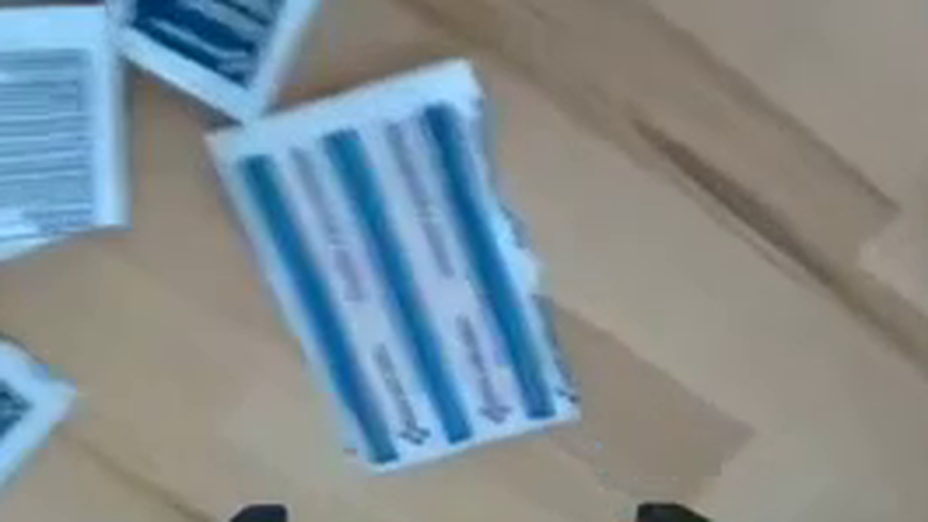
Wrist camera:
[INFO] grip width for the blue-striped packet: 2.1 inches
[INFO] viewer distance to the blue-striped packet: 9.6 inches
